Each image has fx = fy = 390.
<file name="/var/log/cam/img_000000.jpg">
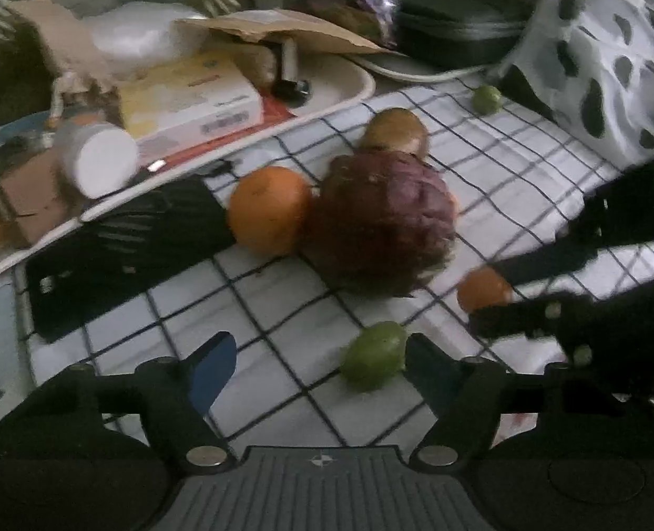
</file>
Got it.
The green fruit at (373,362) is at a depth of 17.5 cm.
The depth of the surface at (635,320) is 9.6 cm.
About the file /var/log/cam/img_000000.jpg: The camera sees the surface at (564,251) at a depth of 16.3 cm.
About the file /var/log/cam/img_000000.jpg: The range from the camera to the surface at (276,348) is 20.0 cm.
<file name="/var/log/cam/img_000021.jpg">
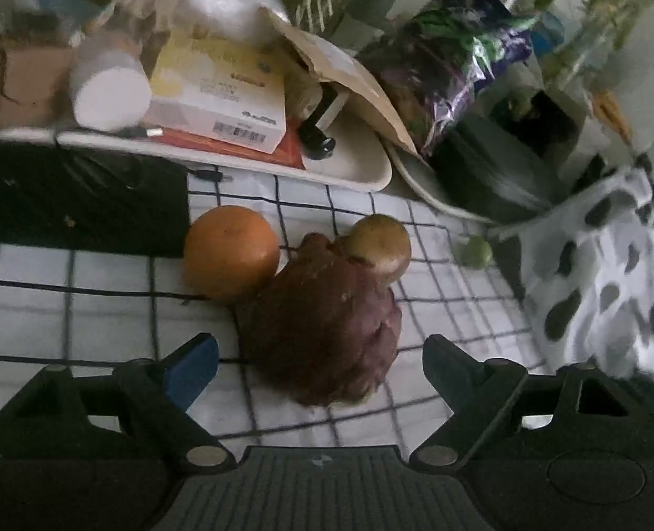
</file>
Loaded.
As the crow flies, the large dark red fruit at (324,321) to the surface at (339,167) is 21.0 cm.
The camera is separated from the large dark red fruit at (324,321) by 16.3 cm.
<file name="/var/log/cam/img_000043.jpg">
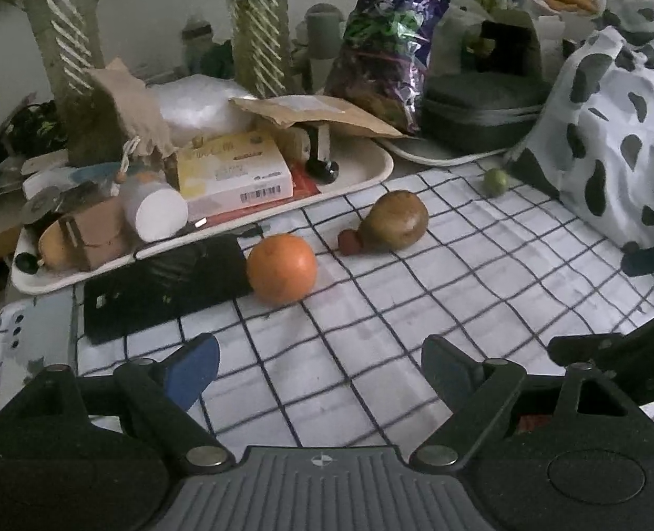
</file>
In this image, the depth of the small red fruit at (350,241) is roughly 32.8 cm.
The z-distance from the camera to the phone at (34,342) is 25.2 cm.
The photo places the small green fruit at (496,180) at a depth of 38.5 cm.
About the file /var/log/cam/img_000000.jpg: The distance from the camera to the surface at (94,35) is 26.9 cm.
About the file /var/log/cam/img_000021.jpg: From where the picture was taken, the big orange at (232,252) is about 18.5 cm away.
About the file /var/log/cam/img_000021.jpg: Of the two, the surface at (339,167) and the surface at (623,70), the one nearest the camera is the surface at (339,167).
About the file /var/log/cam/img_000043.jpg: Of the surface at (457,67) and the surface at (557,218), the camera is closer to the surface at (557,218).
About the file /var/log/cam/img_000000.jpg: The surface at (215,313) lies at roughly 21.1 cm from the camera.
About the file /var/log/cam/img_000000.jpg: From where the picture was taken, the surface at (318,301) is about 21.7 cm away.
